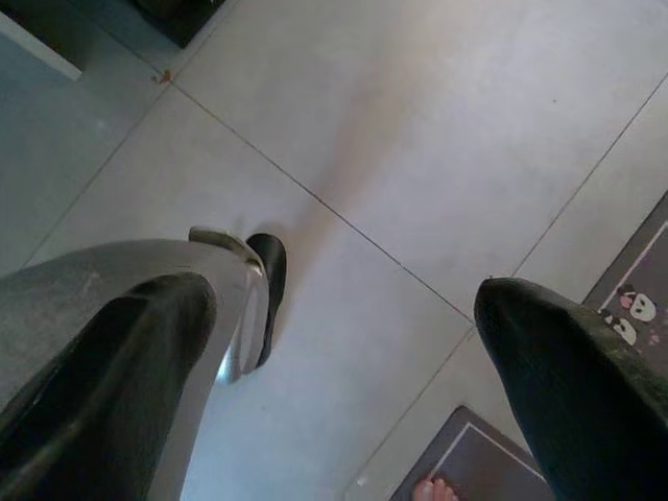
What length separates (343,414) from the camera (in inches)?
24.17

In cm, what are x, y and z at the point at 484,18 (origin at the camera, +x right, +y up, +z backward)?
(20.7, 31.3, -58.0)

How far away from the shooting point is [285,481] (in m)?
0.62

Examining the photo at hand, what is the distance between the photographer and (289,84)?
58.7 centimetres

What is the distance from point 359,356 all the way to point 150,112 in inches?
17.94

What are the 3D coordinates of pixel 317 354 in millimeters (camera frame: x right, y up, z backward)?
(-24, -157, -611)

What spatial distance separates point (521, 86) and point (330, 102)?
267mm

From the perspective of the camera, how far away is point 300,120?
59.0cm

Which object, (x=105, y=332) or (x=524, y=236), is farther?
(x=524, y=236)

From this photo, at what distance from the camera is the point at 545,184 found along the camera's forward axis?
1.952ft

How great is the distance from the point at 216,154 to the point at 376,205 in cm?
23.6

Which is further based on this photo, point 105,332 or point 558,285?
point 558,285

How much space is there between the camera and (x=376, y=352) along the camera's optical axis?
0.61 metres

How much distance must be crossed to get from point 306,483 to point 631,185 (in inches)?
24.91

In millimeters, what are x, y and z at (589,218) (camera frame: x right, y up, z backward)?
(360, 38, -596)

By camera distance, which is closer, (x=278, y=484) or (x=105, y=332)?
(x=105, y=332)

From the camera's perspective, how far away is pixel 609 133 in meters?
0.59

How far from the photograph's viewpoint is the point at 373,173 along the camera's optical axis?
59.6 cm

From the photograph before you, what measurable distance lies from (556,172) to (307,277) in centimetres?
38.2

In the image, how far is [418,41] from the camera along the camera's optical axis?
1.906 feet

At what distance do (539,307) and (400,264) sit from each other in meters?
0.53
